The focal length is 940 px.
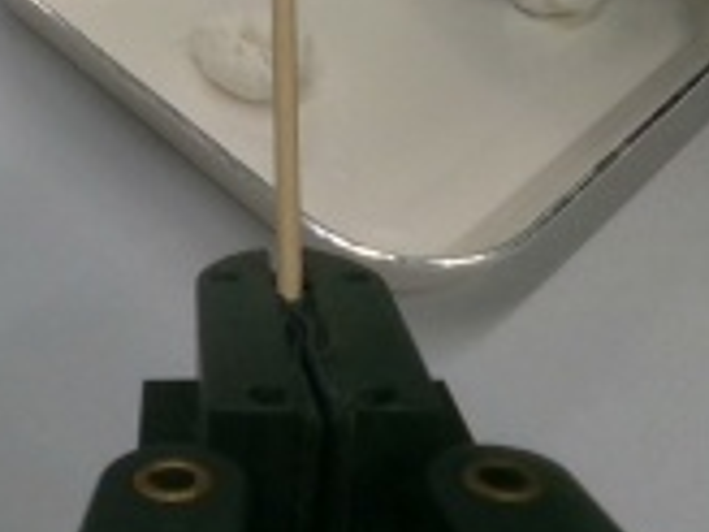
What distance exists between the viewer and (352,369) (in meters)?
0.085

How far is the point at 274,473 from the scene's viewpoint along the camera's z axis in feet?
0.258

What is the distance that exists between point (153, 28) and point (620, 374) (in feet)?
0.410

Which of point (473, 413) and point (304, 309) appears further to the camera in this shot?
point (473, 413)

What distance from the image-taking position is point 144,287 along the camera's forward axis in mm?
174

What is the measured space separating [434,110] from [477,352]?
0.061m

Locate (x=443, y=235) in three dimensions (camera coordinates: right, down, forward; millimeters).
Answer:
(17, -6, 195)

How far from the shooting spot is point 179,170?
193mm

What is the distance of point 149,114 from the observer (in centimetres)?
18.4

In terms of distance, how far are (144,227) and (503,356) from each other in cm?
7.3

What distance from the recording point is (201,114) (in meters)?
0.201

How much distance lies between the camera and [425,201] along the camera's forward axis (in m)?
0.200

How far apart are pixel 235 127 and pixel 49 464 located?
0.085 metres

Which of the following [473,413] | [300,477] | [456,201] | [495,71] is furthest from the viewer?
[495,71]

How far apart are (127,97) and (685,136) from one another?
0.128 meters

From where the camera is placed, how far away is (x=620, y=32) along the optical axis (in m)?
0.245

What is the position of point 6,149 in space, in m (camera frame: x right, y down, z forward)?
(-0.073, -0.025, 0.187)

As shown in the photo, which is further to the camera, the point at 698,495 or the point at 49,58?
the point at 49,58

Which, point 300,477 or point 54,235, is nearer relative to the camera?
point 300,477

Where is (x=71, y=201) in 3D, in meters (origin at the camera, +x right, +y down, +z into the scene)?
(-0.057, -0.013, 0.183)

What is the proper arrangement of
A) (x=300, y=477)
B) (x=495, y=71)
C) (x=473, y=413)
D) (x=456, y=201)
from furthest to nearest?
(x=495, y=71)
(x=456, y=201)
(x=473, y=413)
(x=300, y=477)

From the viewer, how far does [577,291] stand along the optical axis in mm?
196

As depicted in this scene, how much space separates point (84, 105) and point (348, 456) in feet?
0.469
